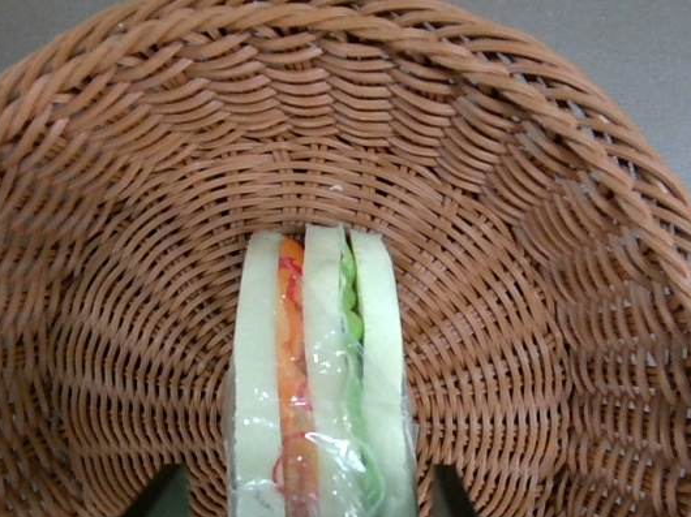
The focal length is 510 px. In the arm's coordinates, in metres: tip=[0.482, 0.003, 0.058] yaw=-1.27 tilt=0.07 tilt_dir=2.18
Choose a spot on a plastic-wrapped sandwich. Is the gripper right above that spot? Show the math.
Plastic-wrapped sandwich: at (322, 430)
Spot straight below the gripper: (312, 481)
Offset right in the image ≈ 0.006 m
Offset up in the image ≈ 0.027 m
Image right, in the arm's axes = (cos(yaw), sin(yaw)) = (cos(-1.27), sin(-1.27)) = (0.296, -0.955)
Image up, in the arm's axes = (-sin(yaw), cos(yaw)) = (0.955, 0.296)
Move = offset right * image right + offset up * image up = 0.006 * (0.296, -0.955) + 0.027 * (0.955, 0.296) = (0.028, 0.002) m
New position = tip + move = (0.482, 0.003) + (0.028, 0.002) = (0.510, 0.005) m
Distance to move = sqrt(0.028^2 + 0.002^2) = 0.028 m
Lined up (within 0.02 m)? 0.028 >= 0.02, so no
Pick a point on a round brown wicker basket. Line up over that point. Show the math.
Round brown wicker basket: at (518, 262)
Spot straight below the gripper: (312, 481)
Offset right in the image ≈ 0.073 m
Offset up in the image ≈ 0.066 m
Image right, in the arm's axes = (cos(yaw), sin(yaw)) = (cos(-1.27), sin(-1.27)) = (0.296, -0.955)
Image up, in the arm's axes = (-sin(yaw), cos(yaw)) = (0.955, 0.296)
Move = offset right * image right + offset up * image up = 0.073 * (0.296, -0.955) + 0.066 * (0.955, 0.296) = (0.085, -0.050) m
New position = tip + move = (0.482, 0.003) + (0.085, -0.050) = (0.567, -0.047) m
Distance to move = sqrt(0.085^2 + (-0.050)^2) = 0.099 m
Already lined up (within 0.02 m)? 0.099 >= 0.02, so no
